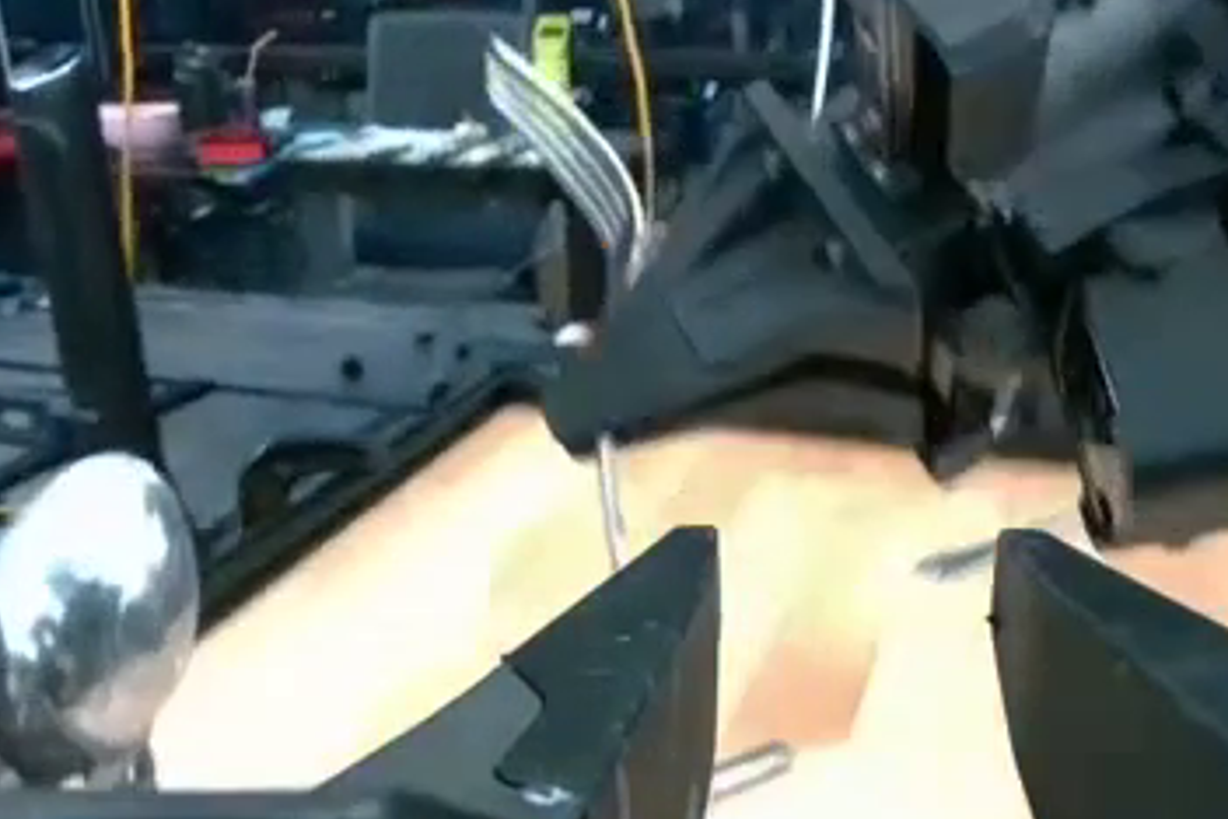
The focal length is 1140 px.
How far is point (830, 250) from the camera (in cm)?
21.8
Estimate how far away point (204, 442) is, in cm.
290.7
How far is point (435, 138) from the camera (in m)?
2.379
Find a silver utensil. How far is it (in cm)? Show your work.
Location: (78, 621)
Edges: (11, 763), (153, 470)
Size in pixels = √((153 − 11)² + (763 − 470)²) = 326 px
Actual size ≈ 6.0 cm
Distance from the camera = focal length × actual size / size in pixels = 1140 × 6.0 / 326 = 21.0 cm
